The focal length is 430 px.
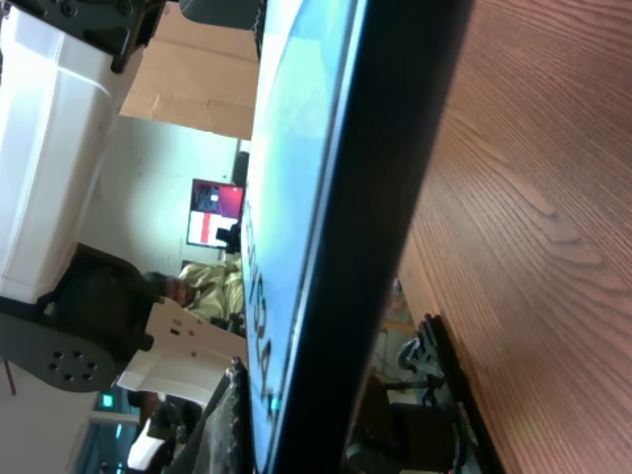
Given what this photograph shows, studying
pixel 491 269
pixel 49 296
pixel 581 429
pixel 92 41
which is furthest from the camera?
pixel 491 269

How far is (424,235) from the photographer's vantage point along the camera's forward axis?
61.5 centimetres

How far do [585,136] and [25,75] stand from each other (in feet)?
1.345

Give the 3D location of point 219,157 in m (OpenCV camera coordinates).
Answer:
(-0.955, -0.780, 4.111)

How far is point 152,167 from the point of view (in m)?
4.128

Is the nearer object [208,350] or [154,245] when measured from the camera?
[208,350]

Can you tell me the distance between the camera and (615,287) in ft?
1.078

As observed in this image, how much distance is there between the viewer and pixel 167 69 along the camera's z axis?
33.07 inches

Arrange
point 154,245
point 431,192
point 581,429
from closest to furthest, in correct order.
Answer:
point 581,429 → point 431,192 → point 154,245

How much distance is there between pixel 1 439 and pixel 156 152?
3.171 metres

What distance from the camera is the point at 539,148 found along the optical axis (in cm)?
42.7

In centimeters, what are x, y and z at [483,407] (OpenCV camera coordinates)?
(16.4, 16.8, 43.7)

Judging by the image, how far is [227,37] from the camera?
823 millimetres

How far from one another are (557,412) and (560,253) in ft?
0.423

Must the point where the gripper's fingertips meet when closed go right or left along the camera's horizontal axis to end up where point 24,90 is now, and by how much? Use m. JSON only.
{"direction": "left", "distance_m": 0.137}

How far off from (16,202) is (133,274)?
0.416ft

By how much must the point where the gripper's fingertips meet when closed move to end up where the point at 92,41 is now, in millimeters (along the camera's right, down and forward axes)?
(-96, -127, 97)

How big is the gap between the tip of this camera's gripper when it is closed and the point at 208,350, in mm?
272

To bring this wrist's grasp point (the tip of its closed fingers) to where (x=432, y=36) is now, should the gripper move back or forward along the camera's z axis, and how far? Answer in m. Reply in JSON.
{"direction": "back", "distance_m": 0.058}

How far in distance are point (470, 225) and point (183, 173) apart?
399.2 cm

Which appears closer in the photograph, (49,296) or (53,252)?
(53,252)

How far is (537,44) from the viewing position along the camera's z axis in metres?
0.456

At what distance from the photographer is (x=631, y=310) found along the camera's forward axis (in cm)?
31.5

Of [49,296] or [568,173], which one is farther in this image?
[568,173]

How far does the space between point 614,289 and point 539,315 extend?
0.237 feet

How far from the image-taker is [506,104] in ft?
1.599

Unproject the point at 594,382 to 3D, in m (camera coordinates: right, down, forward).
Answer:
(0.202, 0.106, 0.331)
